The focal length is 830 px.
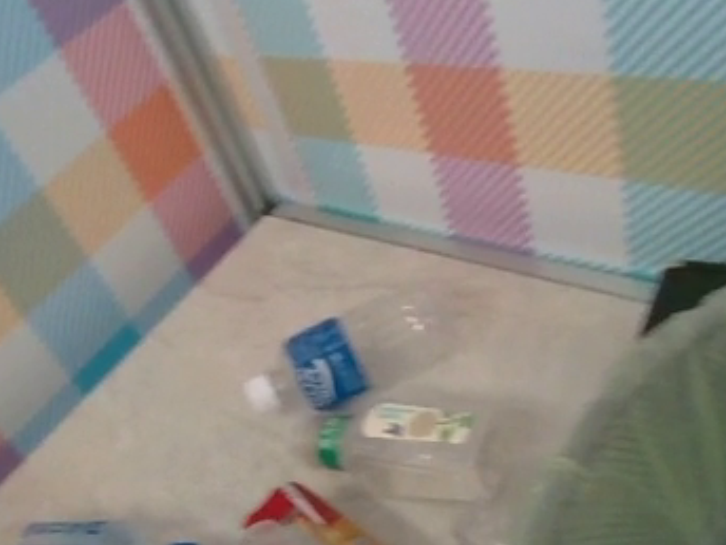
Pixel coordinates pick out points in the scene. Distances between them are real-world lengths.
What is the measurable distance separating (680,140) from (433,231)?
277 mm

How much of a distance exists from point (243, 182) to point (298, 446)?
15.06 inches

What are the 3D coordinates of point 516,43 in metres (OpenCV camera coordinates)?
(0.108, -0.162, 0.617)

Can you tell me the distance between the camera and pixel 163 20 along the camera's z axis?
0.805 metres

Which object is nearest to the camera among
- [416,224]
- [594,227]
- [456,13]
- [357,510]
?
[357,510]

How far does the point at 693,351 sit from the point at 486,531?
31.4 centimetres

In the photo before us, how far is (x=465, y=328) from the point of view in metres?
0.685

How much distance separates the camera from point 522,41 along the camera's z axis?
2.012ft

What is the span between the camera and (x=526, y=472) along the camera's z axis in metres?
0.563

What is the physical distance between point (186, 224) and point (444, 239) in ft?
0.937

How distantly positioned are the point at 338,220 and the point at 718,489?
62.5 centimetres

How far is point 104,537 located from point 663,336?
440 mm

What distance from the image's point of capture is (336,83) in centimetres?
76.1

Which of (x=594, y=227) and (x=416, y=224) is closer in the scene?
(x=594, y=227)

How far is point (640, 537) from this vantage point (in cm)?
25.3

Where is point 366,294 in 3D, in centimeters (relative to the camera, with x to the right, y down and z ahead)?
(0.2, 2.1, 75.7)

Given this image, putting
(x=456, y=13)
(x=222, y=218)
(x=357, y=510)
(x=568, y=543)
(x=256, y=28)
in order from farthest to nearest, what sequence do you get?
(x=222, y=218), (x=256, y=28), (x=456, y=13), (x=357, y=510), (x=568, y=543)

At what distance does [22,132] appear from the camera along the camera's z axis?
2.396 feet

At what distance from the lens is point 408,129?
2.447 feet

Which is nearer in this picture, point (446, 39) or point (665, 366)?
point (665, 366)

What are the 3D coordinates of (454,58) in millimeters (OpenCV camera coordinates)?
(69, -163, 659)

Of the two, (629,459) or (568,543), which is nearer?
(568,543)

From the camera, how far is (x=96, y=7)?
0.765 m
